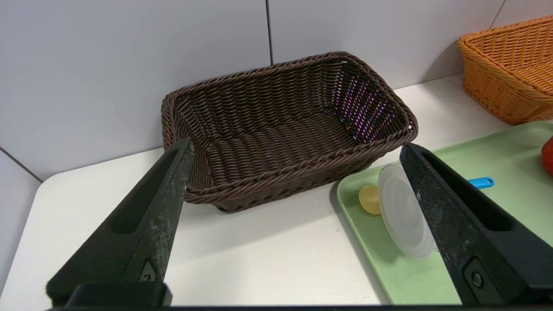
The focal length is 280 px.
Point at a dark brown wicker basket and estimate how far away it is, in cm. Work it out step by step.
Location: (277, 146)
Edge pixels: (271, 65), (306, 190)
Size in pixels = √((306 - 271)² + (190 - 65)²) = 130 px
Actual size ≈ 19.1 cm
Distance from the camera = focal length · actual size / size in pixels = 280 · 19.1 / 130 = 41.1 cm
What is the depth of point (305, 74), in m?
0.43
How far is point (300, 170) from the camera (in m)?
0.30
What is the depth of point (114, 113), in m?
0.41
